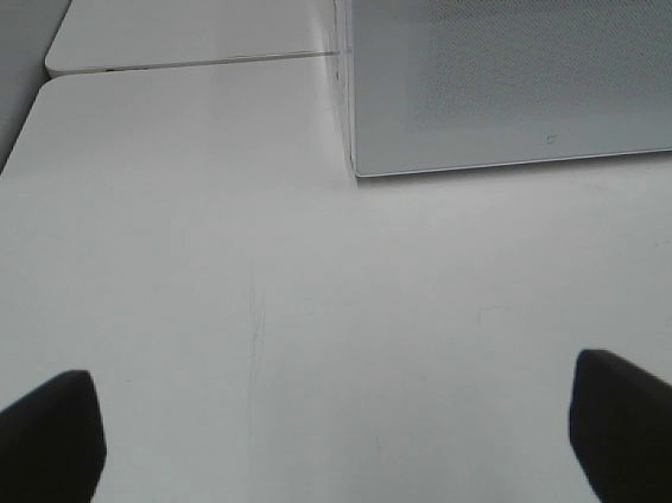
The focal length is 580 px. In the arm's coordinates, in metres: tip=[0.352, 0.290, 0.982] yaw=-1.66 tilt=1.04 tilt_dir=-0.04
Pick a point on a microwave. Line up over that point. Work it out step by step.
Microwave: at (454, 83)
Spot straight below the gripper: below the picture
Error right in the picture ≈ 0.080 m
Error up in the picture ≈ 0.344 m
Picture right, in the arm's axes = (cos(yaw), sin(yaw)) = (cos(-1.66), sin(-1.66)) = (-0.089, -0.996)
Picture up, in the arm's axes = (-sin(yaw), cos(yaw)) = (0.996, -0.089)
Move = error right * picture right + error up * picture up = 0.080 * (-0.089, -0.996) + 0.344 * (0.996, -0.089) = (0.336, -0.110) m
Target = tip + move = (0.352, 0.290) + (0.336, -0.110) = (0.688, 0.180) m
Length of the move = sqrt(0.336^2 + (-0.110)^2) = 0.354 m
Lined up before moving (within 0.02 m)? 0.354 >= 0.02, so no
